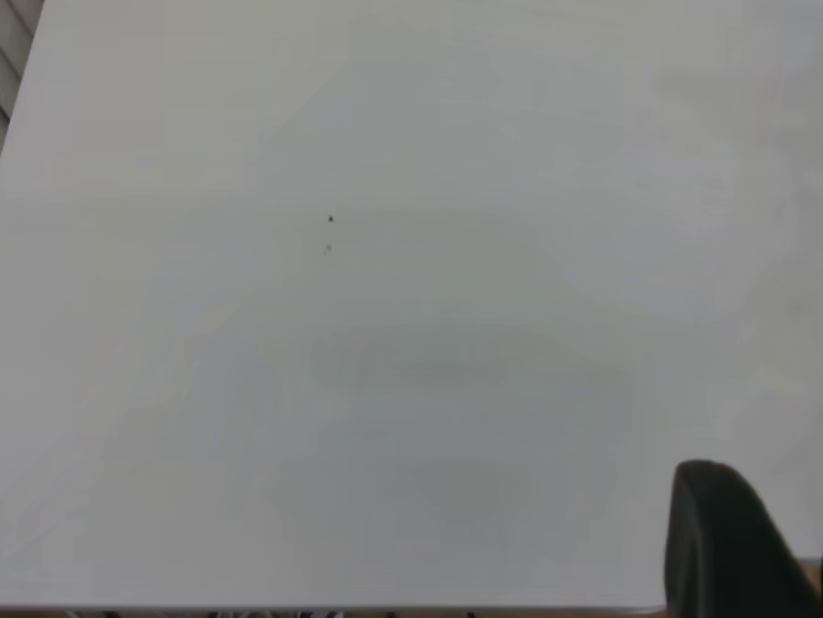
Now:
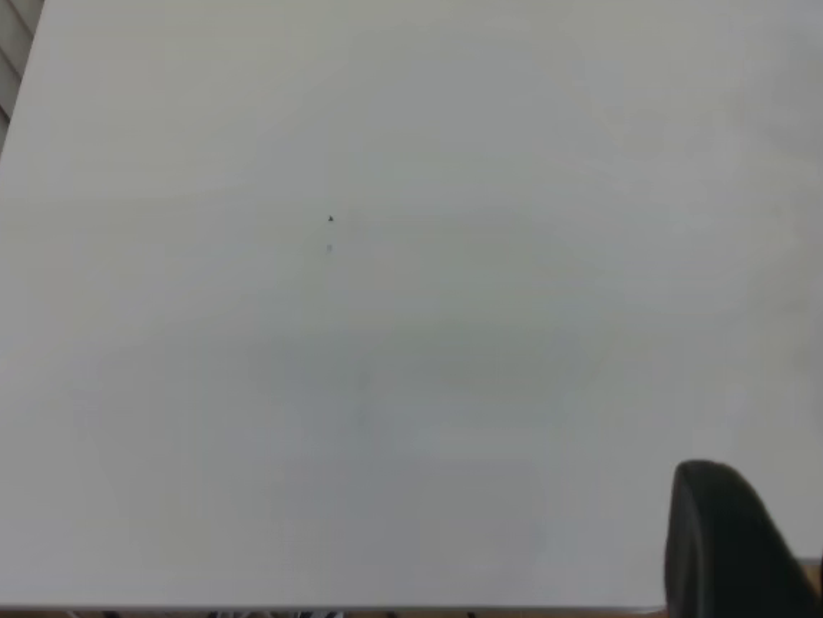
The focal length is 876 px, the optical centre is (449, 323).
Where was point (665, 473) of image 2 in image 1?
[666, 474]
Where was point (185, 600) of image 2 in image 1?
[185, 600]
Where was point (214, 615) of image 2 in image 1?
[214, 616]
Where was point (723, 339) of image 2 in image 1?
[724, 339]
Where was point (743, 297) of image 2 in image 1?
[744, 297]
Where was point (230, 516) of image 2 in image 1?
[229, 517]
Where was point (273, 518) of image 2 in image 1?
[273, 518]
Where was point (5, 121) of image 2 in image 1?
[4, 120]
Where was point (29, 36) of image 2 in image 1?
[29, 35]
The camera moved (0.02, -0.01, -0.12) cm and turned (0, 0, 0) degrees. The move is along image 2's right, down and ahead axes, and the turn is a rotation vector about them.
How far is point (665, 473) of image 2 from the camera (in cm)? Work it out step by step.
Match in image 1: (666, 474)
Lens distortion: small
Corrected for the turn = (666, 474) rotated by (0, 0, 0) degrees = (666, 474)
Shift in x = 666 - 665 = 1 px, too small to triangulate
Depth by eye: about 47.9 cm
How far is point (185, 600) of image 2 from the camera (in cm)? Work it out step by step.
Match in image 1: (185, 600)
Lens distortion: small
Corrected for the turn = (185, 600) rotated by (0, 0, 0) degrees = (185, 600)
Shift in x = 185 - 185 = 0 px, too small to triangulate
Depth by eye: about 45.4 cm
